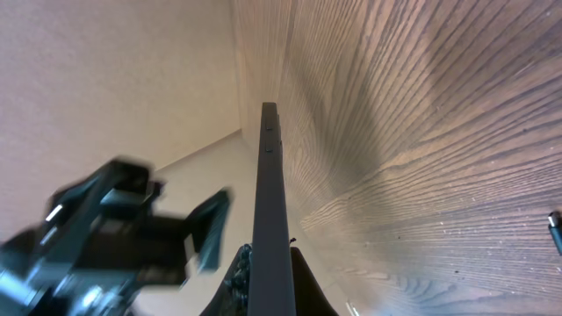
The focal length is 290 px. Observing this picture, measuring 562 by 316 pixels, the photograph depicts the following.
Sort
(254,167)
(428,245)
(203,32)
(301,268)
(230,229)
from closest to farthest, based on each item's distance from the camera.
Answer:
(301,268) < (428,245) < (203,32) < (230,229) < (254,167)

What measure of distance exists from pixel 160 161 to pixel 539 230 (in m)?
0.895

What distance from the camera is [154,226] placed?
280 millimetres

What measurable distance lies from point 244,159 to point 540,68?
916 millimetres

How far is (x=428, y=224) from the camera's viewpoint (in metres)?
0.326

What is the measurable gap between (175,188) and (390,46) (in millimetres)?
869

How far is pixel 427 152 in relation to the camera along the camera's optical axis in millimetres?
268

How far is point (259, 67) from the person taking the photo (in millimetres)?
530

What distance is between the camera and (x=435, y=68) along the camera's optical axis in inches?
8.46

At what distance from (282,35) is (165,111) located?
40.7 cm

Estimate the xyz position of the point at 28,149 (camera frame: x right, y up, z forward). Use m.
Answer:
(-0.488, 0.014, 0.551)

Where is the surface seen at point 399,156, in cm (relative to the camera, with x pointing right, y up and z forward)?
(13.1, 0.0, 30.9)

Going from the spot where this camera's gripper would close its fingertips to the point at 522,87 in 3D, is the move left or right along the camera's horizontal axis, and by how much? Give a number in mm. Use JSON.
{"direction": "right", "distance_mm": 148}

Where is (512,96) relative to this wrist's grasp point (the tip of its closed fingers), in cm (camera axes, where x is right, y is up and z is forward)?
(14.8, 7.3, 8.4)

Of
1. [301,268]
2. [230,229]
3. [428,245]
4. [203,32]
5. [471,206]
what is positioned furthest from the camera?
[230,229]

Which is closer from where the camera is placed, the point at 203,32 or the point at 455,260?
the point at 455,260

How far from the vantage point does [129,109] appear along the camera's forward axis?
607mm

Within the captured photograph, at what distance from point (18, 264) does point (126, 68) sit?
36.1 cm

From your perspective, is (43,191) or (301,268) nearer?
(301,268)

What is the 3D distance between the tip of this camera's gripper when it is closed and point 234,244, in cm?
91.2

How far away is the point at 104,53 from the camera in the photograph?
45.3 cm

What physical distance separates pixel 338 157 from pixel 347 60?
0.174 meters

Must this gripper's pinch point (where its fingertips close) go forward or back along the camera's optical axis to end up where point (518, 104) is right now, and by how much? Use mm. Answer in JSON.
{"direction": "forward", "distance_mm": 83}

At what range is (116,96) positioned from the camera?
0.551 meters

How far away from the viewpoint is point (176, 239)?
288mm

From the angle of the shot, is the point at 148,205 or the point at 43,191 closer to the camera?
the point at 148,205

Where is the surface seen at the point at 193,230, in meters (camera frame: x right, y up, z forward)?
(-0.085, -0.074, 0.284)
